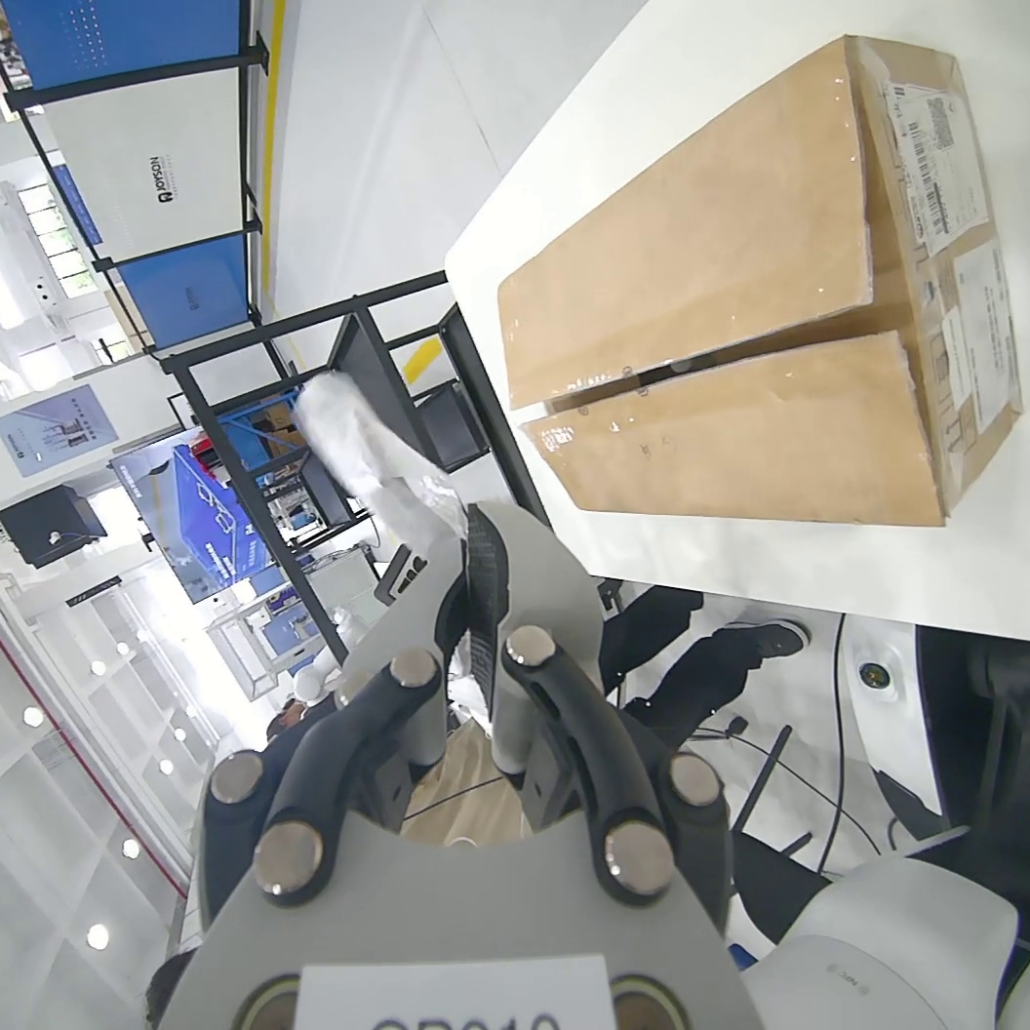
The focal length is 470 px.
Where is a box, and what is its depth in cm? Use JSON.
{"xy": [779, 323], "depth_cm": 23.3}
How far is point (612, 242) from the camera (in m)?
0.324
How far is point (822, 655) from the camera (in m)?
1.357
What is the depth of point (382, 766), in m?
0.071
